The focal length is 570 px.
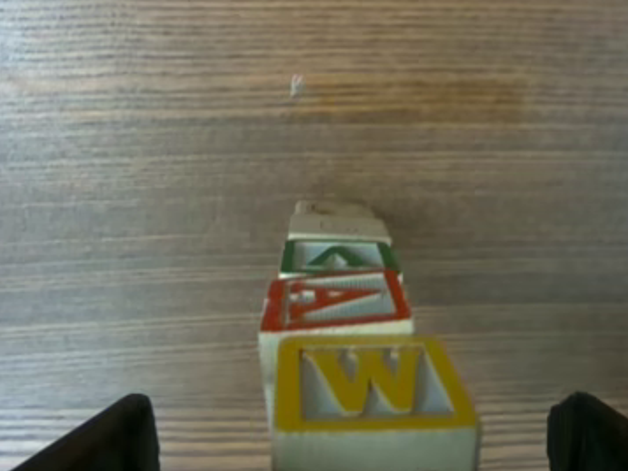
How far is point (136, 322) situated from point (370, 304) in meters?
0.149

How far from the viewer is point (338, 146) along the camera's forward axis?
0.216m

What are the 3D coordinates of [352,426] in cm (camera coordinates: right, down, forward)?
(0.6, 2.7, 8.2)

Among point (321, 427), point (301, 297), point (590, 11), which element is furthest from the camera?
point (590, 11)

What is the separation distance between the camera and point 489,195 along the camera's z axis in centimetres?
22.0

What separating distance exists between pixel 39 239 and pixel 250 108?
3.78 inches

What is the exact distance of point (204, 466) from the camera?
0.254 metres

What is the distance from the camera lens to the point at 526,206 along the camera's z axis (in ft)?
0.724

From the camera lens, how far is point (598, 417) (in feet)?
0.268

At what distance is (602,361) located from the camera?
0.238 metres

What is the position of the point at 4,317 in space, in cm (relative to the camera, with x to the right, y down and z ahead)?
(-12.2, 3.2, 23.6)

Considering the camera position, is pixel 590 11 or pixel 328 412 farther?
pixel 590 11

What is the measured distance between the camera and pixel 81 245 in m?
0.228

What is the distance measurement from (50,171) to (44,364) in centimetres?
8.0

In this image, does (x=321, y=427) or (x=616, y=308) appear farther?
(x=616, y=308)

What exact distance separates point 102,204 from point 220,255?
1.89 inches

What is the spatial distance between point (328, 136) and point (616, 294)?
0.451ft

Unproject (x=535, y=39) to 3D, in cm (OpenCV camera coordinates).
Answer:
(8.2, -7.3, 20.4)

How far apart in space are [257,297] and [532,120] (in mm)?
128

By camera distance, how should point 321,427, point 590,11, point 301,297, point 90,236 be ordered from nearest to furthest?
point 321,427 → point 301,297 → point 590,11 → point 90,236

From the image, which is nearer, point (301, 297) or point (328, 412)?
point (328, 412)

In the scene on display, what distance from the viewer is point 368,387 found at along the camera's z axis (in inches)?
3.42

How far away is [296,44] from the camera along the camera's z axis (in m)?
0.207
